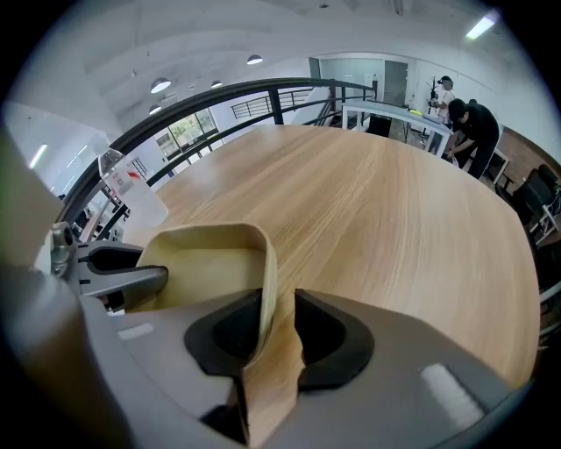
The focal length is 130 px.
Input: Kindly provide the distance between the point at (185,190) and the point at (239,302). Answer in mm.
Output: 368 mm.
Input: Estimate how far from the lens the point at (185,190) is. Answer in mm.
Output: 313 mm.
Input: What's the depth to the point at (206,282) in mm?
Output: 131 mm.
